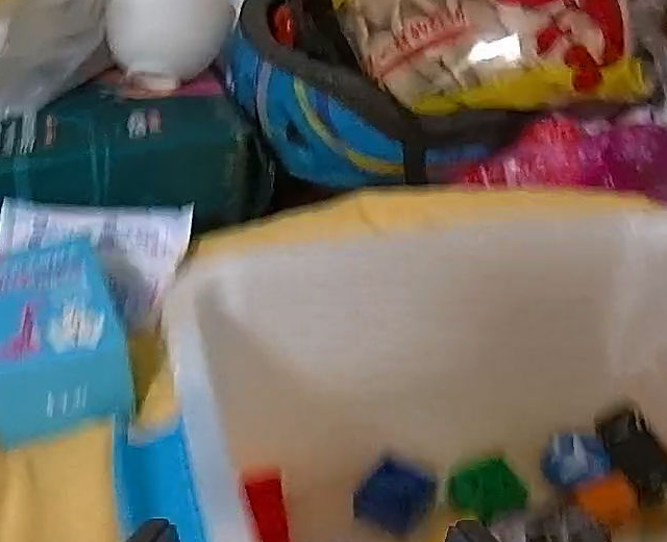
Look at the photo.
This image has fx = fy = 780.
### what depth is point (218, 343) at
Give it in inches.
12.3 inches

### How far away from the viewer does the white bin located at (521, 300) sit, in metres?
0.372 metres

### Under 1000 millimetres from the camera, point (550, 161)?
yes

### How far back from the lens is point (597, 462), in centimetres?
40.9 centimetres

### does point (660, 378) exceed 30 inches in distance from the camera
no

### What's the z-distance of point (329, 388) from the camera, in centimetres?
36.1 centimetres

